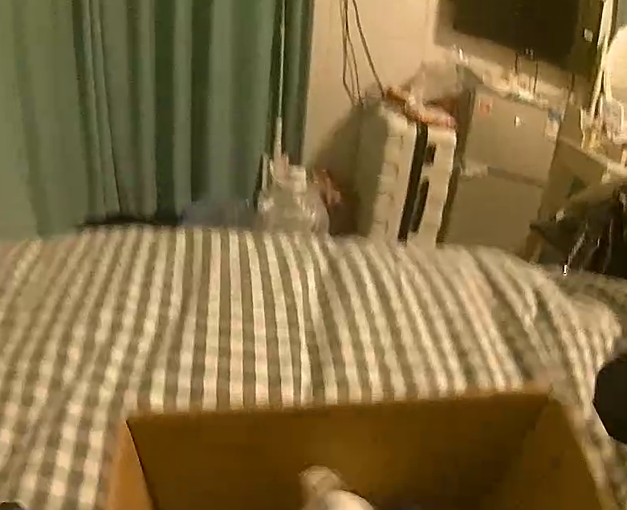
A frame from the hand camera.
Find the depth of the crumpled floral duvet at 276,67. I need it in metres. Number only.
No crumpled floral duvet in this image
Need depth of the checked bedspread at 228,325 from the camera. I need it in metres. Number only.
0.390
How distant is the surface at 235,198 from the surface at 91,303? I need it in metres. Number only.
1.831
